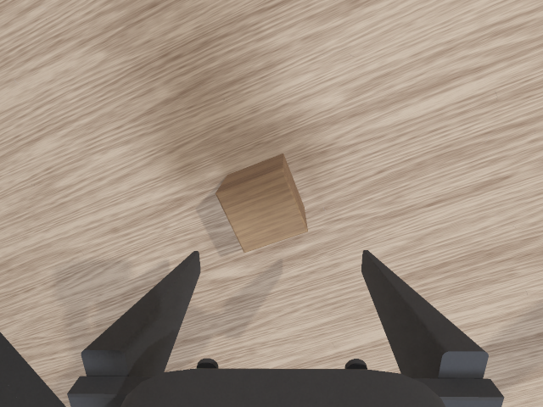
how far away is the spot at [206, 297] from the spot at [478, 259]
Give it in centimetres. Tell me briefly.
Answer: The spot at [478, 259] and the spot at [206, 297] sit about 20.5 centimetres from each other.
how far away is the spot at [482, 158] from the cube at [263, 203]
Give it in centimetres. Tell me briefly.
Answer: The cube at [263, 203] and the spot at [482, 158] sit about 14.5 centimetres from each other.
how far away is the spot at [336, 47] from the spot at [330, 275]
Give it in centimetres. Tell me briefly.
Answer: The spot at [330, 275] and the spot at [336, 47] sit about 15.6 centimetres from each other.
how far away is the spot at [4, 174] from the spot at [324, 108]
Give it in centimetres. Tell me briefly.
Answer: The spot at [324, 108] and the spot at [4, 174] sit about 22.4 centimetres from each other.
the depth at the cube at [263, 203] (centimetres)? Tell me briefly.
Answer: Measured from the camera, the cube at [263, 203] is 17.3 centimetres away.
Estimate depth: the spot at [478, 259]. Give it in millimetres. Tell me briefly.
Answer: The spot at [478, 259] lies at roughly 225 millimetres from the camera.
